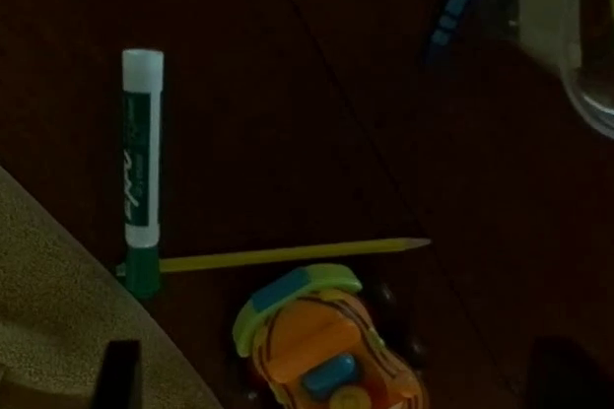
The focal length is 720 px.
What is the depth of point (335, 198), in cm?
38.2
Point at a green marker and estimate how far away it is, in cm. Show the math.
Location: (142, 59)
Edges: (142, 49), (142, 299)
Span in pixels = 299 - 49 = 250 px
Actual span: about 12.2 cm
Depth = focal length * actual span / span in pixels = 720 * 12.2 / 250 = 35.1 cm
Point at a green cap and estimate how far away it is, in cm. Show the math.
Location: (142, 276)
Edges: (141, 248), (141, 299)
Span in pixels = 299 - 248 = 51 px
Actual span: about 2.7 cm
Depth = focal length * actual span / span in pixels = 720 * 2.7 / 51 = 38.1 cm
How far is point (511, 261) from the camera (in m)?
0.414
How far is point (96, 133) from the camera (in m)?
0.349
